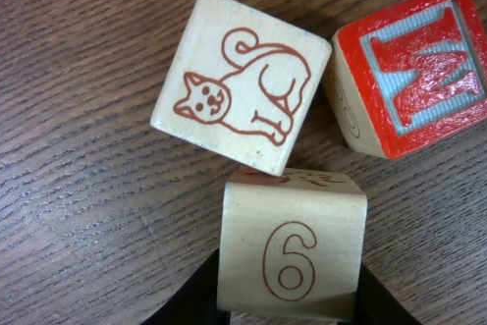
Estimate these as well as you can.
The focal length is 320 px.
Question: How far should the jaws open to grab the cat-picture block at [244, 74]?
a. 2 in b. 1 in
Answer: b. 1 in

